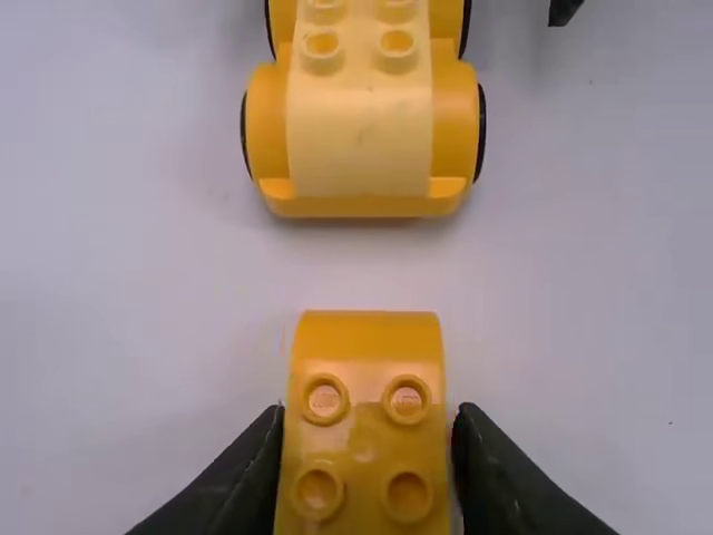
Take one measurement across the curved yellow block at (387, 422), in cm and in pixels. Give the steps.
Real size ≈ 3.1 cm
Edges: (284, 422), (448, 422)
Size in the image = 448 - 284 = 164 px
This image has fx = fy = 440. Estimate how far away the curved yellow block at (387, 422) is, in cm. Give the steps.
Distance = focal length × real size / size in the image = 440 × 3.1 / 164 = 8.3 cm
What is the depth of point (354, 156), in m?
0.096
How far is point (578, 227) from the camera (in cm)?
12.2
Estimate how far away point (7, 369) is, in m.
0.111
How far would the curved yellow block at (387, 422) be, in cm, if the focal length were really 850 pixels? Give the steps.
Distance = focal length × real size / size in the image = 850 × 3.1 / 164 = 16.1 cm
